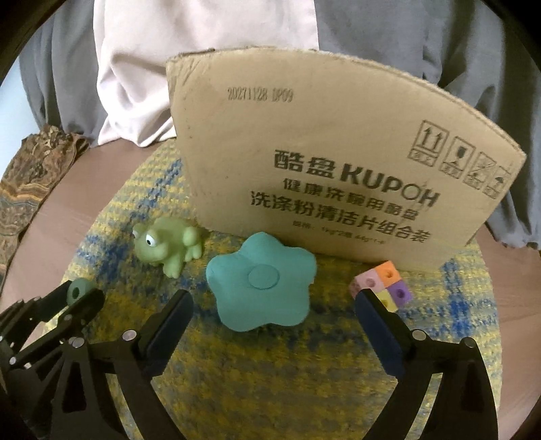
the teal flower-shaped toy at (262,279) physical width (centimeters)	7.5
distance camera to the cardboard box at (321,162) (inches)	4.1
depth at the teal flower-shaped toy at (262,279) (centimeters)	13.7
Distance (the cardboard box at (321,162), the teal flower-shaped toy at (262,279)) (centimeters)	8.3
